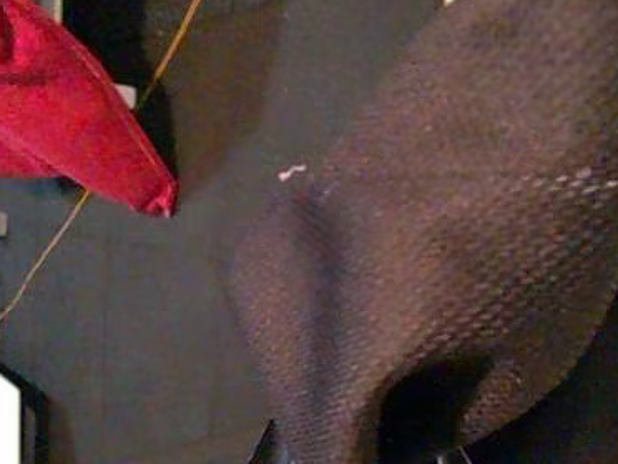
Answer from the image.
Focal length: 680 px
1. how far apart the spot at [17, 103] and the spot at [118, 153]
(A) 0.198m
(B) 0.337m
(A) 0.198m
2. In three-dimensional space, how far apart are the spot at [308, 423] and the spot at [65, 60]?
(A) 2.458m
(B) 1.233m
(B) 1.233m
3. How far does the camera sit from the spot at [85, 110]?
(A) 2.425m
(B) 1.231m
(B) 1.231m
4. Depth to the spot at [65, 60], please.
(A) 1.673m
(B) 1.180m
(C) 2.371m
(B) 1.180m
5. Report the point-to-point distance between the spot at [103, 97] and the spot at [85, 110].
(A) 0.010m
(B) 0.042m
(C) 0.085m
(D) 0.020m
(B) 0.042m
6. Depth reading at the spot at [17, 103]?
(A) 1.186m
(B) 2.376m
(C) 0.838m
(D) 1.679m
(A) 1.186m
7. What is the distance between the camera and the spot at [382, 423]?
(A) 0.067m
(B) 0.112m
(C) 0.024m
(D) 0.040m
(A) 0.067m
